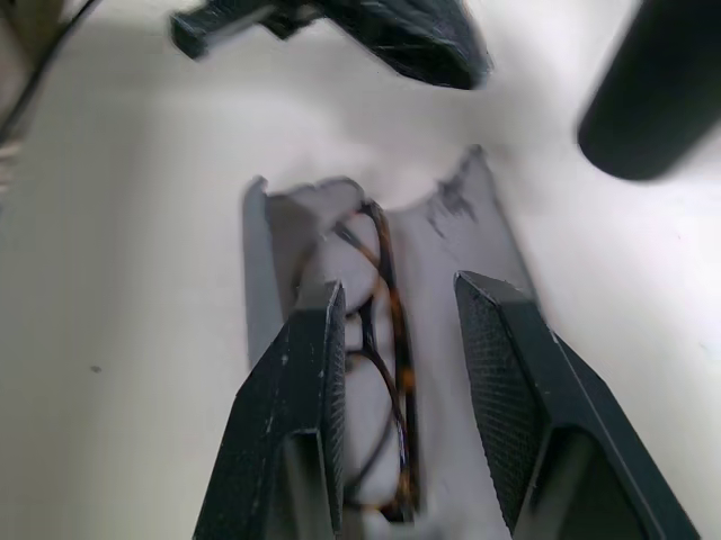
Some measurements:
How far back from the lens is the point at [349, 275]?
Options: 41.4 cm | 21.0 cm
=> 21.0 cm
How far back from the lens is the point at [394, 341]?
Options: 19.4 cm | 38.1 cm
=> 19.4 cm
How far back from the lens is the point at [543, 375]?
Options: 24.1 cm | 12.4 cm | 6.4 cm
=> 6.4 cm
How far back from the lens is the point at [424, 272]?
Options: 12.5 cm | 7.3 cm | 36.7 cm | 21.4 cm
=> 21.4 cm
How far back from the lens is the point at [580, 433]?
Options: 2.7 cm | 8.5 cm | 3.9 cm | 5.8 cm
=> 5.8 cm
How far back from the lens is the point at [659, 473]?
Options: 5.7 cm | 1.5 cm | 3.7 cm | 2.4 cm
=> 5.7 cm
